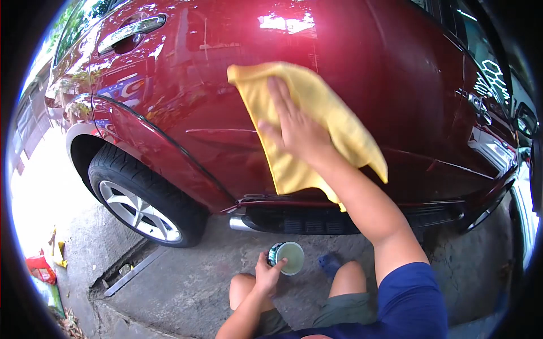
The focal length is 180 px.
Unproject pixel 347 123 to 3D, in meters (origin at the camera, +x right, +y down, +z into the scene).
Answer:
(0.119, -0.083, 0.273)

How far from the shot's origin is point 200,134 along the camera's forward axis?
1.314 ft

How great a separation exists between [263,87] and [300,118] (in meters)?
0.092

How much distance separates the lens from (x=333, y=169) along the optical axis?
1.035ft

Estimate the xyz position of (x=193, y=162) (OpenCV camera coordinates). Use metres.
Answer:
(-0.228, -0.028, 0.436)

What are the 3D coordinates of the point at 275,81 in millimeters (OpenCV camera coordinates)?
(-4, -161, 278)

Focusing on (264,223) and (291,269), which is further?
(264,223)

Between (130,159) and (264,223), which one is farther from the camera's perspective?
(264,223)

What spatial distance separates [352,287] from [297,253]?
25.3 centimetres

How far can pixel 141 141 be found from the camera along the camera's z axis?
0.580m

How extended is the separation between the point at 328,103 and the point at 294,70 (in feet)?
0.268

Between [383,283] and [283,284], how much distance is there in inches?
33.50

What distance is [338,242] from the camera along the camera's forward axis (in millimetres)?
1095

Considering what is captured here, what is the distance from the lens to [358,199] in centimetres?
29.4

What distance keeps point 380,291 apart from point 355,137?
0.890ft

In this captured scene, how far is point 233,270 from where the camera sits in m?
0.920

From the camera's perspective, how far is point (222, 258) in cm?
95.2

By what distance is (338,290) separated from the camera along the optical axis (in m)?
0.497

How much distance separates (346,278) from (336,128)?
1.803ft

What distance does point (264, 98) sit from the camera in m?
0.310
